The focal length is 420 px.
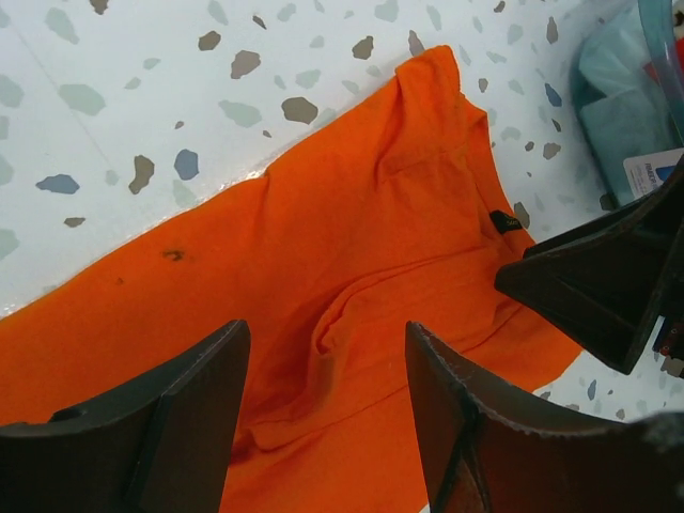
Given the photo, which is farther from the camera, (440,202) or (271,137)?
(440,202)

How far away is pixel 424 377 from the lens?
0.369 feet

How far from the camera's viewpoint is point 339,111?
24.7 centimetres

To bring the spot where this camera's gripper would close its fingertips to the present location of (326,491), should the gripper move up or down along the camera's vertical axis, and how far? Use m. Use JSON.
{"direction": "down", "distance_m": 0.101}

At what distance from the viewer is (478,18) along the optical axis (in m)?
0.296

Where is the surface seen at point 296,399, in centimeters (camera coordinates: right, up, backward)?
(-2.6, -7.0, -20.9)

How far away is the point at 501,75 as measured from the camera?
302 millimetres

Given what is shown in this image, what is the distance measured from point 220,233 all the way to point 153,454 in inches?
5.65

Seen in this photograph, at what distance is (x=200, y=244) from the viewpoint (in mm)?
202

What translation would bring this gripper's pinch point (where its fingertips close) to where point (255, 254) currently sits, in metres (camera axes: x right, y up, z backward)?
(-0.038, 0.027, -0.061)

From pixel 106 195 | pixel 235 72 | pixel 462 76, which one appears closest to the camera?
pixel 106 195

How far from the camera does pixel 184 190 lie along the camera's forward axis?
0.210 meters

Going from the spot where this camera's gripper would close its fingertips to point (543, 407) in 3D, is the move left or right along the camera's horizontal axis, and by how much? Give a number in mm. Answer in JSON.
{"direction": "right", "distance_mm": 43}

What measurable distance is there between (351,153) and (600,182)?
235 mm

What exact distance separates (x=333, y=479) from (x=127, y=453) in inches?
7.39

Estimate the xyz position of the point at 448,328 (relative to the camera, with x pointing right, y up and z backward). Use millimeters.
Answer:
(60, -41, -250)

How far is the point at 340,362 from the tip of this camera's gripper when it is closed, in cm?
6.5

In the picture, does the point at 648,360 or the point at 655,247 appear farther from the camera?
the point at 648,360

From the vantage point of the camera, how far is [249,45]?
0.747ft

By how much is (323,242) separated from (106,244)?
0.342ft

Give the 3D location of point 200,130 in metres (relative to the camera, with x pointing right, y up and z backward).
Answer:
(-0.077, 0.067, -0.215)

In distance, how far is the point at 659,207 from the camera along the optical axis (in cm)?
15.8

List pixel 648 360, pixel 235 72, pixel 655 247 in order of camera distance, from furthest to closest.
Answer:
pixel 648 360 > pixel 235 72 > pixel 655 247

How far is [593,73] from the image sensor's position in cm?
30.7

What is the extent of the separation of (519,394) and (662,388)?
369mm

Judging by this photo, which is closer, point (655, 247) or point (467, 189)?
point (655, 247)
